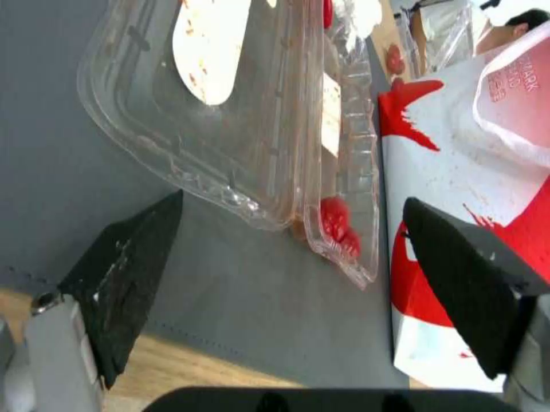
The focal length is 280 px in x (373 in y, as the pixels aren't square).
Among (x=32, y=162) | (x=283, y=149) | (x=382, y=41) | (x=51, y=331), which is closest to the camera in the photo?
(x=51, y=331)

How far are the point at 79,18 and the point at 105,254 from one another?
0.226 ft

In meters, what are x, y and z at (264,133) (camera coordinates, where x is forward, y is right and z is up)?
(0.177, -0.007, 0.035)

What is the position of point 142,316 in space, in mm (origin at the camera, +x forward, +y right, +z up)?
(89, -42, -26)

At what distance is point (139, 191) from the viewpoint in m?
0.109

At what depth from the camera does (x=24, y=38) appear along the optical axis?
0.283 ft

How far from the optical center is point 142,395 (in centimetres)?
10.1

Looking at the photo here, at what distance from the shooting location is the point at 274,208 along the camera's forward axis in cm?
16.7

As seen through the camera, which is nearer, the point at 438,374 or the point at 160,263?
the point at 160,263

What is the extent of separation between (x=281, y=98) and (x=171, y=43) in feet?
0.282

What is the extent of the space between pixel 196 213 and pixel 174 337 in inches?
1.63

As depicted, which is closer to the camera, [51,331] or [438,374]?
[51,331]

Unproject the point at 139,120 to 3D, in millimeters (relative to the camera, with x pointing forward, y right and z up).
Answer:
(113, -55, 27)

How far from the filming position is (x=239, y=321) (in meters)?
0.142

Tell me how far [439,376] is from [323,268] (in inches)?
7.40

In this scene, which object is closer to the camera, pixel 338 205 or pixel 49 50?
pixel 49 50

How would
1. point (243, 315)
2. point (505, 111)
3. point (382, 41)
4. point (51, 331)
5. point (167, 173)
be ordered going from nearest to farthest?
point (51, 331) < point (167, 173) < point (243, 315) < point (505, 111) < point (382, 41)

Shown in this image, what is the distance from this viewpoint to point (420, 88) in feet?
1.198

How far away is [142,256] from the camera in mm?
88

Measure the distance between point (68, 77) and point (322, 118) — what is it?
0.551ft

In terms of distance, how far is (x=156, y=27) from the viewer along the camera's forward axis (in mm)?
124

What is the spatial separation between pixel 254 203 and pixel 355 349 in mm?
151

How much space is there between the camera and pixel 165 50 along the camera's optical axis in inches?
4.99
